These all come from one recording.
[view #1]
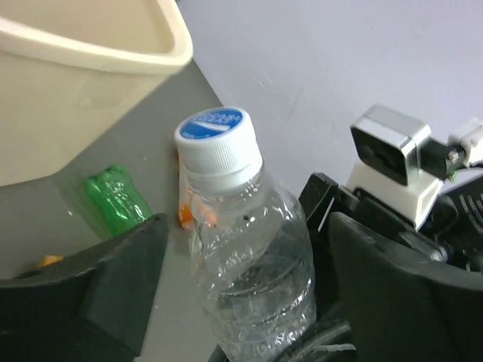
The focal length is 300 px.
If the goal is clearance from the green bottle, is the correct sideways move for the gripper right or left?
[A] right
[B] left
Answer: A
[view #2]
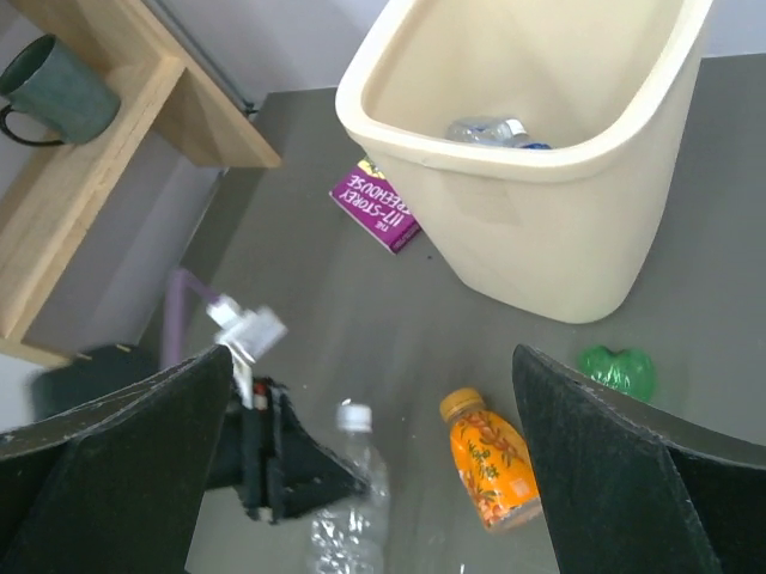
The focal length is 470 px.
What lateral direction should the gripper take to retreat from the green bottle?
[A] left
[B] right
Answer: A
